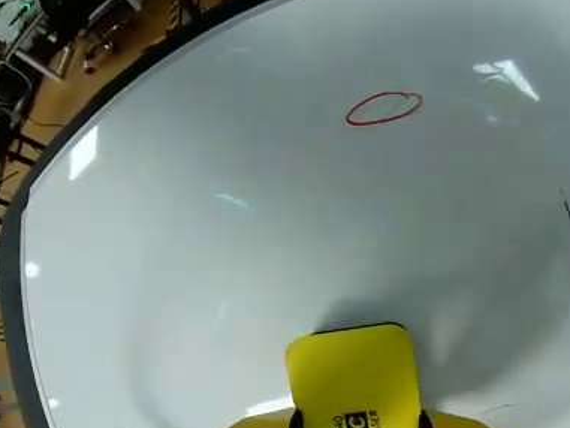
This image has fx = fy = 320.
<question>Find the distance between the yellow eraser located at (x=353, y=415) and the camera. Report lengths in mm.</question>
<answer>86 mm.</answer>
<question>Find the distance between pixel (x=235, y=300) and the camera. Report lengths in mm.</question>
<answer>155 mm.</answer>
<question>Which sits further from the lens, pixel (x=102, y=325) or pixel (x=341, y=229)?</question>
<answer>Pixel (x=102, y=325).</answer>
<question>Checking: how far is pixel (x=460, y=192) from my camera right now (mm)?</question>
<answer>132 mm.</answer>
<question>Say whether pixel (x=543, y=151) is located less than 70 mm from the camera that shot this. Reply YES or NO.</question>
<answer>NO.</answer>
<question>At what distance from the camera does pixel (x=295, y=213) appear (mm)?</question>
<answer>157 mm.</answer>
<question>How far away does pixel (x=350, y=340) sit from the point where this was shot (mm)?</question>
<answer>96 mm.</answer>
